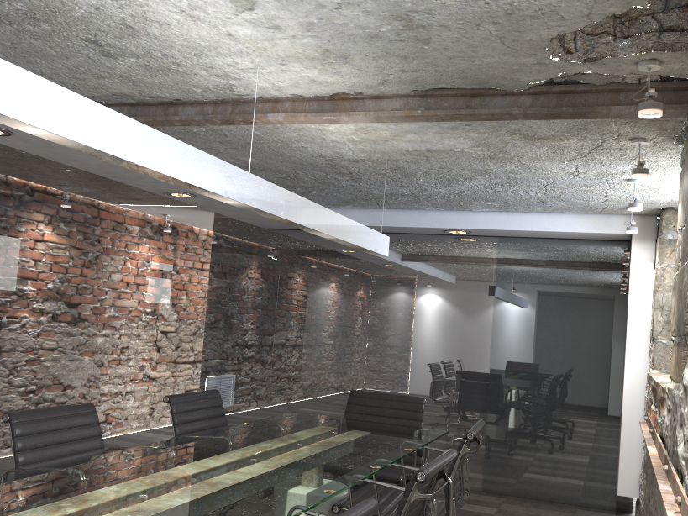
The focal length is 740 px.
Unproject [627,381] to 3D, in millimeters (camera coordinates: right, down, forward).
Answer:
(1972, 855, 5118)

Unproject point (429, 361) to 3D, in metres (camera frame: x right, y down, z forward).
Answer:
(0.70, 0.84, 6.03)

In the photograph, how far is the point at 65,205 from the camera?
5.03 metres

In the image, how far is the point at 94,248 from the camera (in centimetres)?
532

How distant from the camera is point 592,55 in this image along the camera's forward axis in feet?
7.89

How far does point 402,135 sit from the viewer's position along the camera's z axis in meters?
3.56

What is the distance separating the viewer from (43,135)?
174cm

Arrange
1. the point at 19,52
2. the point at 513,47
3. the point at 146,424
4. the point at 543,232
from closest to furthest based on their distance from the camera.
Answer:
the point at 513,47, the point at 19,52, the point at 543,232, the point at 146,424

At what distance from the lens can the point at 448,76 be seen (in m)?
2.67

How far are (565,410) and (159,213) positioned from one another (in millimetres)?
3543

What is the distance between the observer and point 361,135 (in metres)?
3.63

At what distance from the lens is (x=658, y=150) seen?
344 centimetres

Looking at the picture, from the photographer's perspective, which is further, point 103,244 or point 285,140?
point 103,244

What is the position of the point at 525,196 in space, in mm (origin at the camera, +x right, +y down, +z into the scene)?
(1184, -402, 4858)

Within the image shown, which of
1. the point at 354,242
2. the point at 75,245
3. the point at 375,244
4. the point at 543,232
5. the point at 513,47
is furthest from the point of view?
the point at 543,232

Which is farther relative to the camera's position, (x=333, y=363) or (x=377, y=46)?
(x=333, y=363)

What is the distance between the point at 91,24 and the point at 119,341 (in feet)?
11.7

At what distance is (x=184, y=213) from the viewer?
21.0ft

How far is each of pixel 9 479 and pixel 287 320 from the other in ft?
14.1

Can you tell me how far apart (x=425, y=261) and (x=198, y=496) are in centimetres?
415

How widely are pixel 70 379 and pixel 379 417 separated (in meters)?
2.22

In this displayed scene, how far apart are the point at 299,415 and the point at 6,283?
2.00m

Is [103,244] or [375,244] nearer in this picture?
[375,244]
